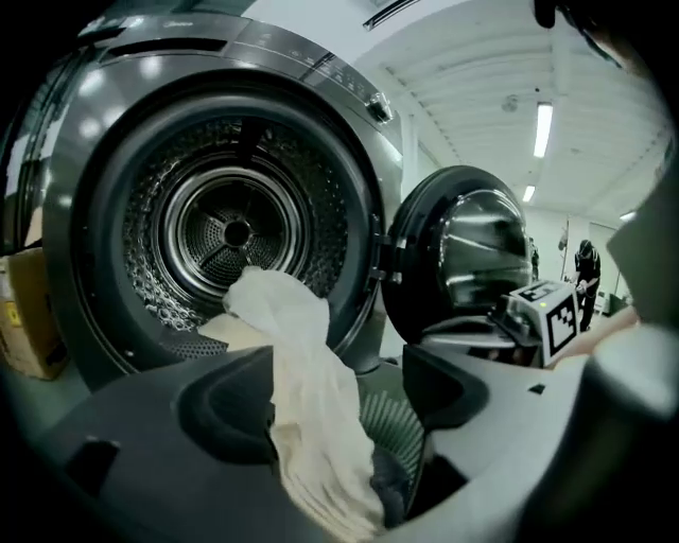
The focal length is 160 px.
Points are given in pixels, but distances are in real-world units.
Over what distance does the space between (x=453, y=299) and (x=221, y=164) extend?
29.68 inches

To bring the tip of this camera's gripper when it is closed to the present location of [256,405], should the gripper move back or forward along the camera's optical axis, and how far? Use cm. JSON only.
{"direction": "back", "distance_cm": 5.9}

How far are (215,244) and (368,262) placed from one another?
54.5 cm

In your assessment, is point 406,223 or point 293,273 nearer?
point 406,223

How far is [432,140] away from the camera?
2.061 metres

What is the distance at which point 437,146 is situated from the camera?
2.193m

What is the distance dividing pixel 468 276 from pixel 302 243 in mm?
603

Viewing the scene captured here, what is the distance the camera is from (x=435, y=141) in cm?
209.1

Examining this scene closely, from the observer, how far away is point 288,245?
0.665m

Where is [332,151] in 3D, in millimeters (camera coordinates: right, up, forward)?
(-11, 185, 215)

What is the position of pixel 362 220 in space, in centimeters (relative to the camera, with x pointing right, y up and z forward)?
(4.1, 9.1, 28.4)

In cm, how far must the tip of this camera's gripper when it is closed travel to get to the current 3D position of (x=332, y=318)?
19.4

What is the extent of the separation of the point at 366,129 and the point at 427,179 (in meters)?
0.148

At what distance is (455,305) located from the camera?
0.766ft

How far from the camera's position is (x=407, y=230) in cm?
27.0

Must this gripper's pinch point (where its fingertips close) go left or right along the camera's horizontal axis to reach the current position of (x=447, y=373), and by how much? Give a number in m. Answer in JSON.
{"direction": "right", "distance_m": 0.039}

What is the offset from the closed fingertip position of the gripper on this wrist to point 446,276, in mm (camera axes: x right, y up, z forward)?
(173, 42, 133)

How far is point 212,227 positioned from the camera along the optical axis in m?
0.476

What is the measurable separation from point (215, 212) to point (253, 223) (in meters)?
0.143

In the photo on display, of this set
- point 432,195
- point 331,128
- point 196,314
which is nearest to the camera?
point 331,128

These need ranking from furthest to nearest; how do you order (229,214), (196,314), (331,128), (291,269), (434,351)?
(291,269)
(229,214)
(196,314)
(331,128)
(434,351)

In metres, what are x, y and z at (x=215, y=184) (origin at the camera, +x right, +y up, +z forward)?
(-0.441, 0.306, 0.445)

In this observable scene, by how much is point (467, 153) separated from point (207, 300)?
4.297m

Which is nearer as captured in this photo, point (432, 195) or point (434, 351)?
point (434, 351)

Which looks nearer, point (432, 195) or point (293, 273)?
point (432, 195)

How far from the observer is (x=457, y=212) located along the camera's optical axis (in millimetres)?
246

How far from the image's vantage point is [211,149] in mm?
371
